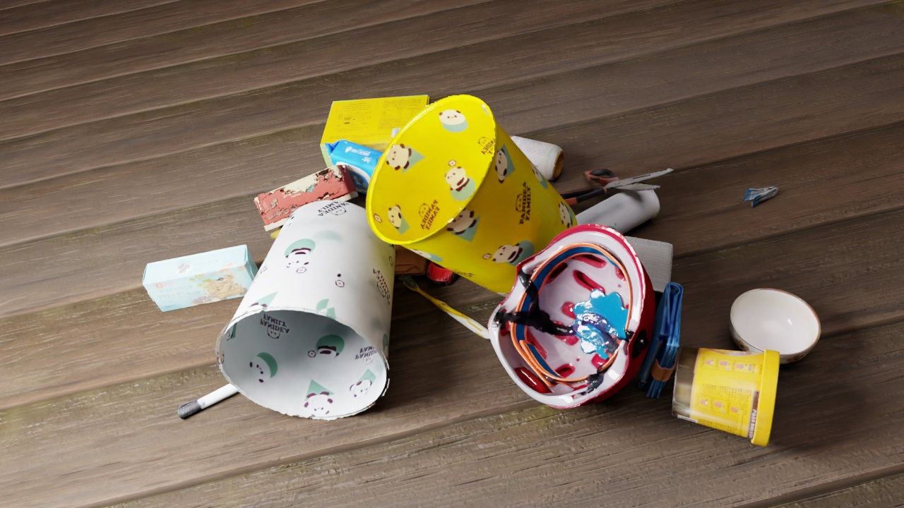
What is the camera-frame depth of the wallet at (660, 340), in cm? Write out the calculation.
Opposite edges: (679, 284), (649, 397)
Physical size across the view: about 15.8 cm
Apparent size = sqrt((679 - 649)^2 + (397 - 284)^2) = 117 px
Focal length: about 650 px
Distance from the camera = focal length * physical size / apparent size = 650 * 15.8 / 117 = 87.8 cm
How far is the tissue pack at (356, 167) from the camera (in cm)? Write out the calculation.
Opposite edges: (325, 144), (376, 165)
Physical size across the view: about 10.5 cm
Apparent size = sqrt((376 - 325)^2 + (165 - 144)^2) = 55 px
Distance from the camera = focal length * physical size / apparent size = 650 * 10.5 / 55 = 124.1 cm
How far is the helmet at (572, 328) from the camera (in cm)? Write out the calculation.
Opposite edges: (573, 226), (573, 408)
Physical size across the view: about 24.5 cm
Apparent size = 408 - 226 = 182 px
Distance from the camera = focal length * physical size / apparent size = 650 * 24.5 / 182 = 87.5 cm
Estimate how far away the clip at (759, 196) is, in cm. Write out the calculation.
Opposite edges: (745, 201), (774, 186)
Physical size across the view: about 5.6 cm
Apparent size = sqrt((774 - 745)^2 + (201 - 186)^2) = 33 px
Distance from the camera = focal length * physical size / apparent size = 650 * 5.6 / 33 = 110.3 cm
